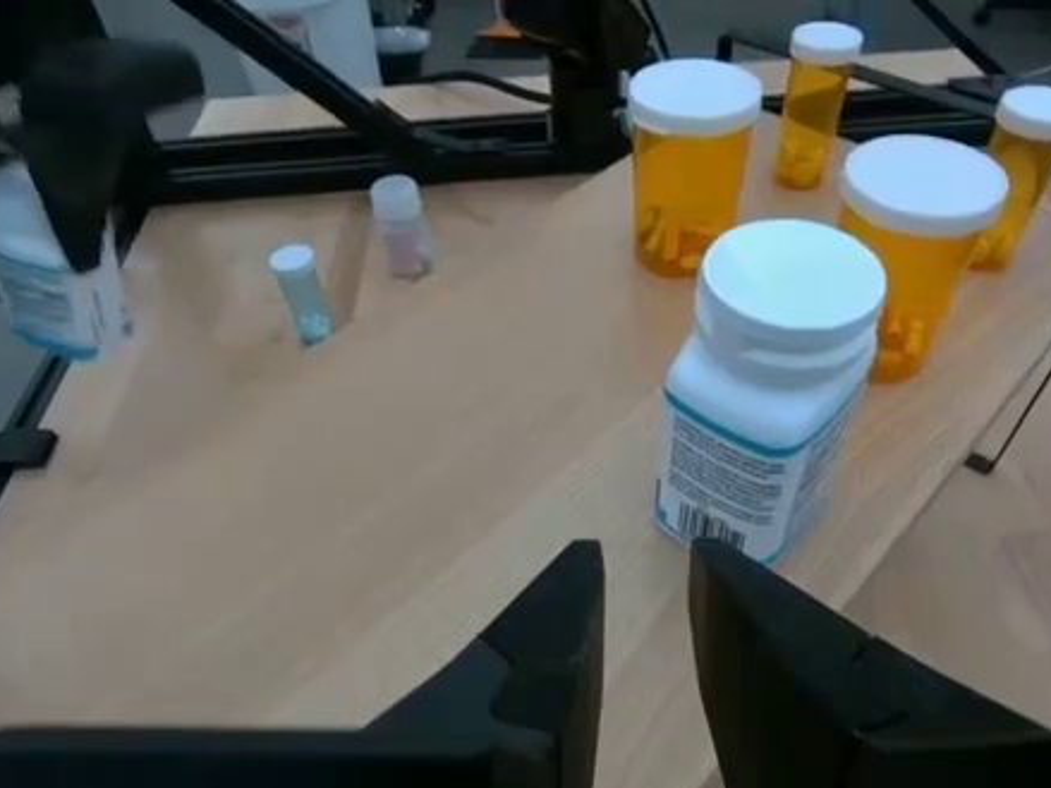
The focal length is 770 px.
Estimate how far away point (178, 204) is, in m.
0.626
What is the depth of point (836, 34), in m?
0.297
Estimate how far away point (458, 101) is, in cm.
71.5
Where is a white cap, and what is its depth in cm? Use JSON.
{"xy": [925, 183], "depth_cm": 21.7}
